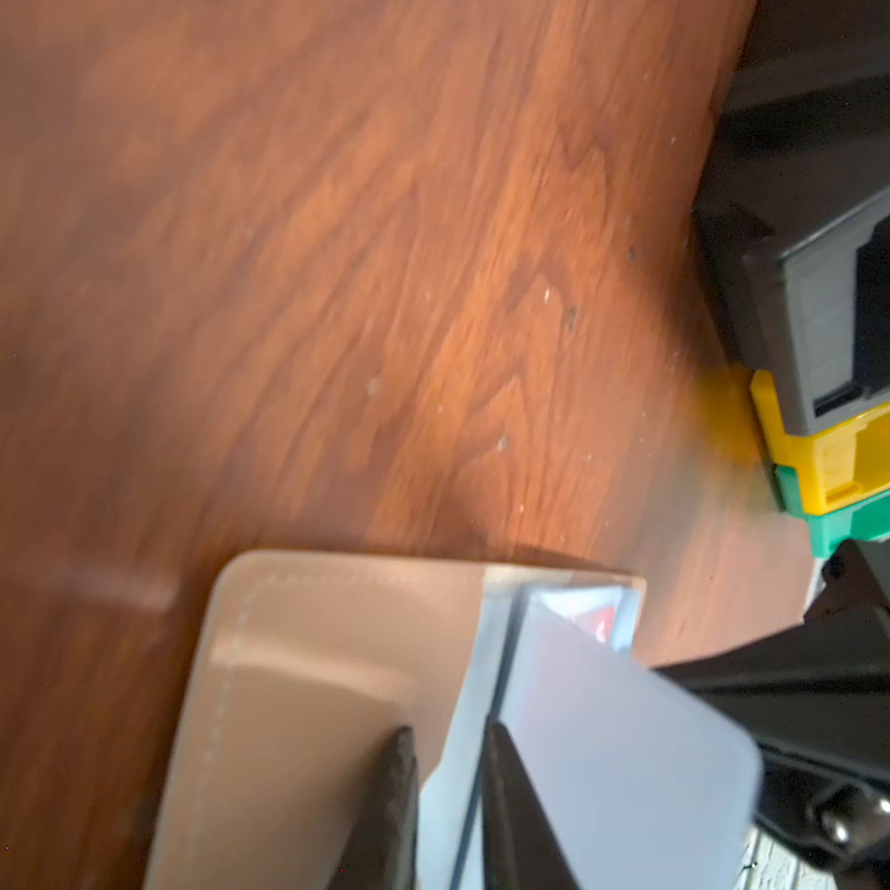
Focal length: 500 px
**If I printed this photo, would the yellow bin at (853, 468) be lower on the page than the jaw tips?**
No

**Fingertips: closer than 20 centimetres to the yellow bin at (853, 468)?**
No

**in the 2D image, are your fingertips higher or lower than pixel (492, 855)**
Higher

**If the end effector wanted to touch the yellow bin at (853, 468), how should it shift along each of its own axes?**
22.0 centimetres right, 4.1 centimetres down, 17.9 centimetres forward

